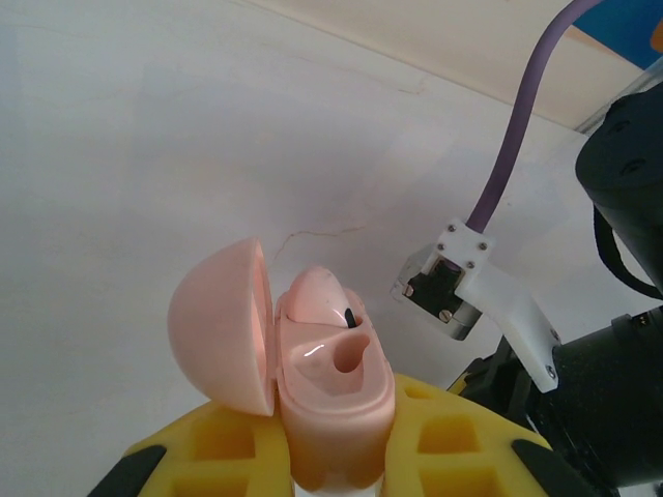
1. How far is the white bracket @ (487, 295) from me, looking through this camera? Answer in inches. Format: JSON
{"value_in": 6.5}
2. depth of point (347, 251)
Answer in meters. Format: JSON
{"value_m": 0.299}
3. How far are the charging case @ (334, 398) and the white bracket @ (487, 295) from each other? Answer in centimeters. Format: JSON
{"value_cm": 11.7}
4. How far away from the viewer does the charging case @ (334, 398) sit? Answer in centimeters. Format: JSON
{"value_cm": 6.6}
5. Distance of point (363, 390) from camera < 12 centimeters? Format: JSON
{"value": true}
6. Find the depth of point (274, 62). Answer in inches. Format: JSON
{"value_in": 15.2}
